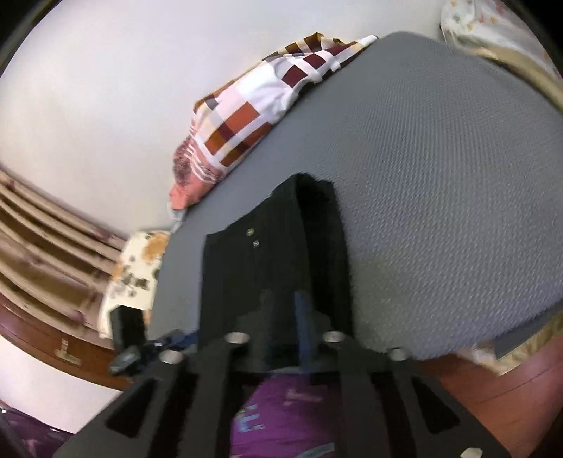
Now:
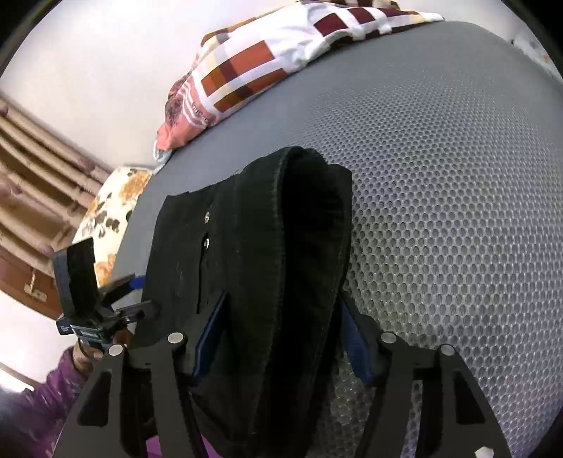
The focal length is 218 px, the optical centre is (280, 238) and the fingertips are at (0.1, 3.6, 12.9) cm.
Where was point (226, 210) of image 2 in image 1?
[268, 221]
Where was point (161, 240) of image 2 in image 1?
[210, 262]
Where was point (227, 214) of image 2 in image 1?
[269, 224]
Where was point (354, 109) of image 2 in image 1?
[328, 143]
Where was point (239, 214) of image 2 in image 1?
[277, 222]
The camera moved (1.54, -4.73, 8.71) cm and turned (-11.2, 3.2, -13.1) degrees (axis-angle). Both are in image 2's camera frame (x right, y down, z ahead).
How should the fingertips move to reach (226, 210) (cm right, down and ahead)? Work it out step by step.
Same point in image 1: (268, 221)
Lens distortion: small
With the camera's turn undone = (268, 221) rotated by (11.2, -3.2, 13.1) degrees = (264, 173)
Disparity in x = 264 − 226 = 38 px
Pixels from centre = 264 − 280 = -16 px
Depth = (focal length × move right − pixels from centre × move ahead) ÷ disparity = (218 × 1.54 − (-16) × 8.71) ÷ 38 = (335.72 − (-139.36)) ÷ 38 = 475.08 ÷ 38 = 12.5 cm
Right of the camera = (x − centre x) × depth ÷ focal length = (226 − 280) × 12.5 ÷ 218 = -3.1 cm
Down from the camera = (y − centre y) × depth ÷ focal length = (210 − 238) × 12.5 ÷ 218 = -1.6 cm
From the fingertips = (right, down, depth) − fingertips = (-3.1, -1.6, 12.5) − (0.1, 3.6, 12.9) = (-3.2, -5.2, -0.4) cm
Would closing now pinch that exact spot? no
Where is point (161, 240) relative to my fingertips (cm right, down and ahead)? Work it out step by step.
Same point in image 1: (210, 262)
Lens distortion: too large to triangulate
Depth by eye ≈ 22.9 cm
Right of the camera ≈ -13.9 cm
Down from the camera ≈ 0.2 cm
From the fingertips = (right, down, depth) − fingertips = (-13.9, 0.2, 22.9) − (0.1, 3.6, 12.9) = (-14.0, -3.4, 10.0) cm
Would closing now pinch that exact spot? no
